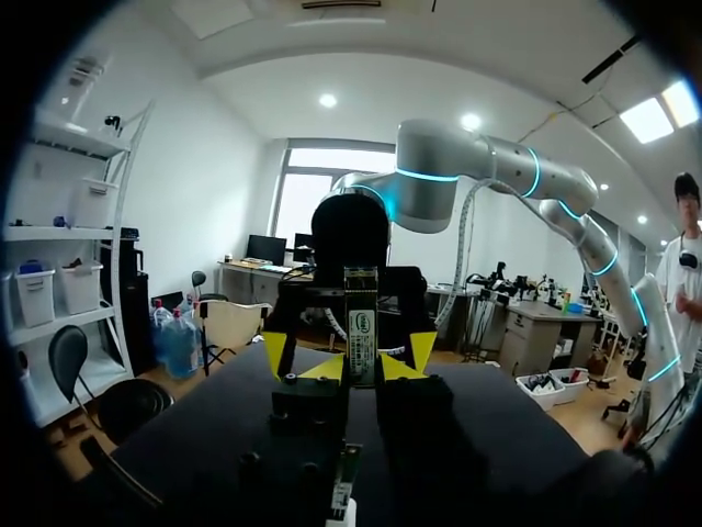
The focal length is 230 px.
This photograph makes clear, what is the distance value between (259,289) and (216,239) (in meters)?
0.940

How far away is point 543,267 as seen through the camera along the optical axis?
2.601 metres

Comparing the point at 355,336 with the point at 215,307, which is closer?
the point at 355,336

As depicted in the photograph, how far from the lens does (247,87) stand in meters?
1.589

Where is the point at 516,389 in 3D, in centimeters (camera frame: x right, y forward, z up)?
(37.0, 40.5, -28.9)

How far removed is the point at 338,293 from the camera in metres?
0.209

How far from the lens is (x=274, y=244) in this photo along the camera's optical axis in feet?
9.615

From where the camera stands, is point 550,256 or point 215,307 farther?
point 550,256

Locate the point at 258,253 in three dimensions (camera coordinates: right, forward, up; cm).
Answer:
(-143.3, 297.6, 21.5)

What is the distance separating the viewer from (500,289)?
5.975 ft

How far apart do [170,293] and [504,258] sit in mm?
3969

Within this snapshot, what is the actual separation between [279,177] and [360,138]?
1.302 meters

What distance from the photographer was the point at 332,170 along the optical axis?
3065mm

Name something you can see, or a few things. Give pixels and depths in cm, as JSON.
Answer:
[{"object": "optical module", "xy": [361, 325], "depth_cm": 10.1}]

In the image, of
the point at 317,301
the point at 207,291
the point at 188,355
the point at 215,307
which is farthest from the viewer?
the point at 207,291

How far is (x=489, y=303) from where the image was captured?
6.917ft

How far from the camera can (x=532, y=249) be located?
103.70 inches

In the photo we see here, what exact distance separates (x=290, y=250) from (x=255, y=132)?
180.4 cm
